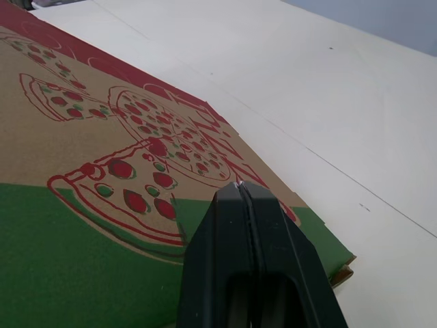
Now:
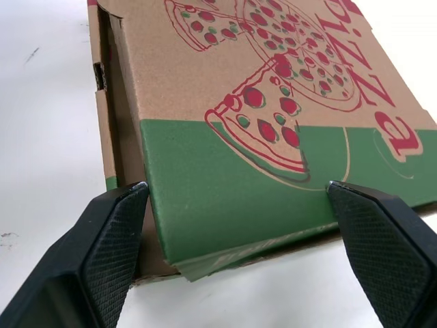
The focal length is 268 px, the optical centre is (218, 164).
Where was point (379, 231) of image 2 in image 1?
on the gripper
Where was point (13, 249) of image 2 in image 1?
out of view
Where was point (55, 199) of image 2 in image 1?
out of view
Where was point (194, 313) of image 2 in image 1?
out of view
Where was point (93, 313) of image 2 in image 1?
on the gripper
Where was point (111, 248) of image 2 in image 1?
on the gripper
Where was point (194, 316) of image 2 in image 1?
out of view
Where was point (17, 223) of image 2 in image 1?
out of view
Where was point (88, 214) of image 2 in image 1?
on the gripper
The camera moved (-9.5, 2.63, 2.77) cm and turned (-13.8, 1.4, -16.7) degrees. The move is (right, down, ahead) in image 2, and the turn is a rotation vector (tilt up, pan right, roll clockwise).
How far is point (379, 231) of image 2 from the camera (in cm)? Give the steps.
Same point in image 1: it moves with the camera, so can't triangulate
Depth by eye ≈ 7.2 cm
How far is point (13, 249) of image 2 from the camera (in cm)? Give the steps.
Same point in image 1: out of view, so can't triangulate
Depth by eye ≈ 15.1 cm
